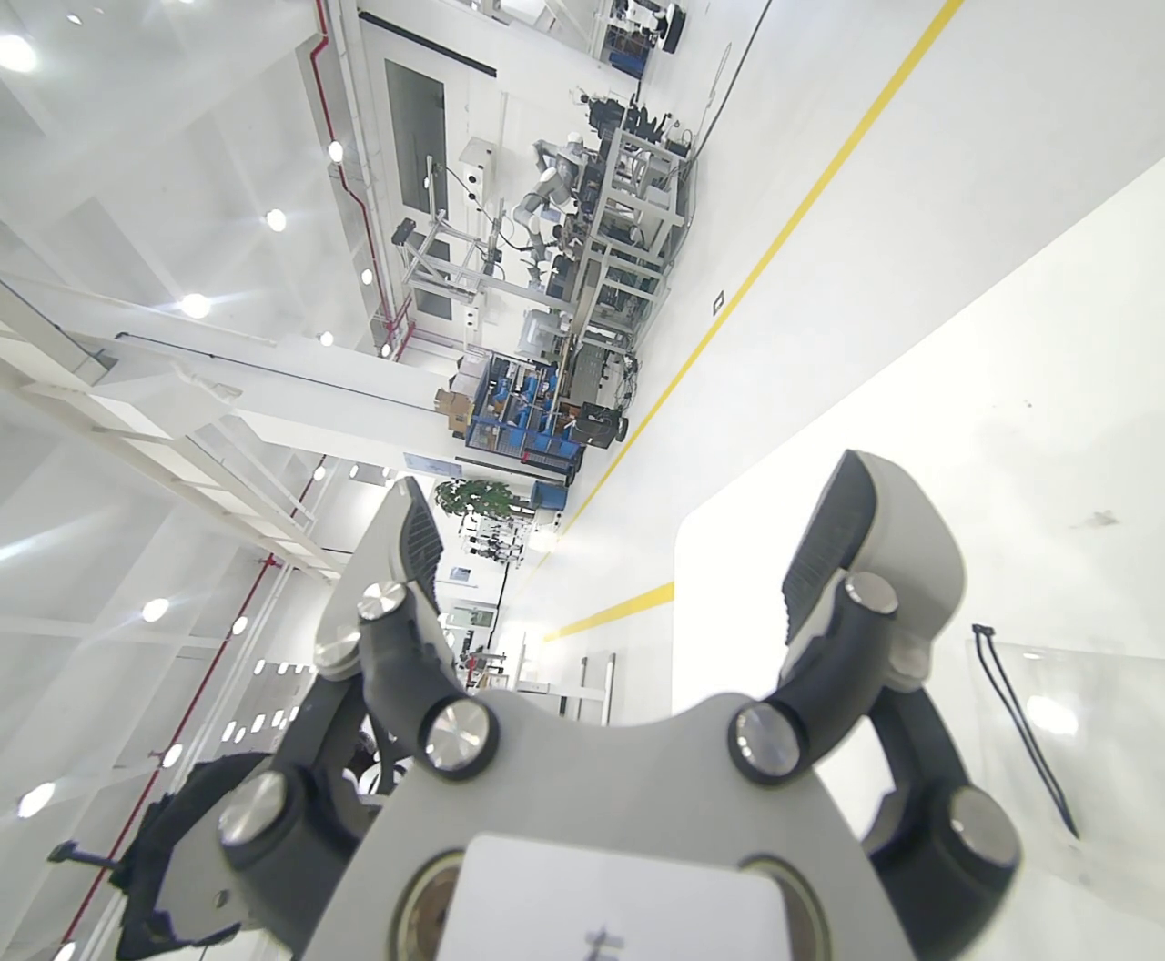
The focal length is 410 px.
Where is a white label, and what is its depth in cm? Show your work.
Position in the image: (523, 899)
Edges: (454, 897), (781, 897)
Apparent size = 781 - 454 = 327 px
Real size ~ 3.7 cm
Distance from the camera = focal length * real size / apparent size = 410 * 3.7 / 327 = 4.6 cm
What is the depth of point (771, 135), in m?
2.380
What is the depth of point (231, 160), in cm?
451.9
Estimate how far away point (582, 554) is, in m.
4.275
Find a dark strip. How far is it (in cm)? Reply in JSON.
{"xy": [471, 61], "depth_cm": 545.4}
